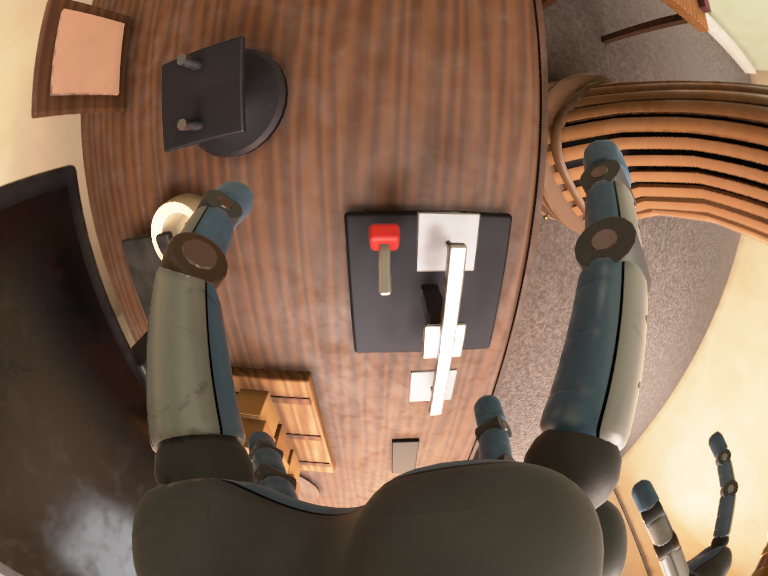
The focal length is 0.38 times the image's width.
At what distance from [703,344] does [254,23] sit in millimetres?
3590

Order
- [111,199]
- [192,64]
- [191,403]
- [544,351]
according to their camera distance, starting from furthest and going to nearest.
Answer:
[544,351]
[111,199]
[192,64]
[191,403]

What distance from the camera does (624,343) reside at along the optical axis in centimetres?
4.7

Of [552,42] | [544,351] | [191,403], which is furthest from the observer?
[544,351]

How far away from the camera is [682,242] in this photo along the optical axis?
1112mm

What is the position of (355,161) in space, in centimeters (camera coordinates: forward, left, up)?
(32.9, 3.5, 15.4)

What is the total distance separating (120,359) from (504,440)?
1.424ft

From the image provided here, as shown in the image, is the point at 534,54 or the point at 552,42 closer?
the point at 534,54

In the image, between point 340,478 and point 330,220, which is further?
point 340,478

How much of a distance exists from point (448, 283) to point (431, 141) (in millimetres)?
189

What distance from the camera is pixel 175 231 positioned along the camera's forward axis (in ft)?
1.177

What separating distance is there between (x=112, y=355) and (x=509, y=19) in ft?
2.187

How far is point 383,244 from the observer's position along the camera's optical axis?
30.5 centimetres

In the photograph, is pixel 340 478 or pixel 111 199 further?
pixel 340 478

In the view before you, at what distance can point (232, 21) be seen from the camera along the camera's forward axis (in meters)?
0.227

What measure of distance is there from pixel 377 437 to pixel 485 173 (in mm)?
547

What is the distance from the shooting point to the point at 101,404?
0.690 ft

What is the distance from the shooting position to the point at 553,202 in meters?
0.798

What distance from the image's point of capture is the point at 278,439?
481 millimetres

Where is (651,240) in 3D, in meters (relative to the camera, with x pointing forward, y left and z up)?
(1.120, -1.508, 0.268)

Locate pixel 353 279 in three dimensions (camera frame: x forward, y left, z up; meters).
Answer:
(0.385, 0.041, 0.011)

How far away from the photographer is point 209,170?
1.064 ft

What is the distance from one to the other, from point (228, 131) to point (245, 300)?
26.3 centimetres
